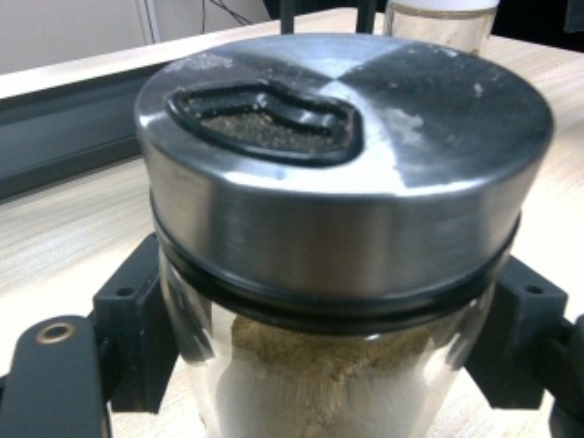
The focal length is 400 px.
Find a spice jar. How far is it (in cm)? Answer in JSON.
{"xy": [342, 170], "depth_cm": 4.9}
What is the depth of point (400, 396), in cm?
6.8
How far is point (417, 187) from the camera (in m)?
0.047
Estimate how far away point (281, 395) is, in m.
0.066
